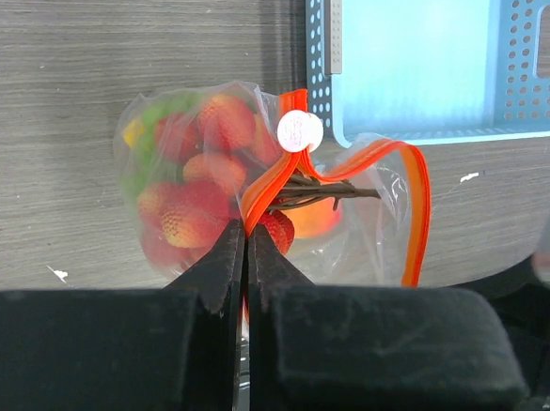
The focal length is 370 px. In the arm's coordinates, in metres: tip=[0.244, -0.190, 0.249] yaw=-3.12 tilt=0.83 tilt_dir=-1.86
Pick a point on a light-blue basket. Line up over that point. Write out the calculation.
Light-blue basket: at (433, 63)
Spot straight below the gripper: (170, 181)
Offset right in the image: about 0.308 m
Offset up in the image: about 0.139 m
Image right, in the arm's axes = (cos(yaw), sin(yaw)) = (cos(-3.12), sin(-3.12)) = (-1.000, -0.022)
Image up, in the arm's axes = (-sin(yaw), cos(yaw)) = (0.022, -1.000)
Move = offset right * image right + offset up * image up = 0.308 * (-1.000, -0.022) + 0.139 * (0.022, -1.000) = (-0.305, -0.146) m
New position = tip + move = (0.244, -0.190) + (-0.305, -0.146) = (-0.061, -0.336) m
Distance to move = sqrt((-0.305)^2 + (-0.146)^2) = 0.338 m
Lined up before the move (within 0.02 m)? 0.338 >= 0.02, so no
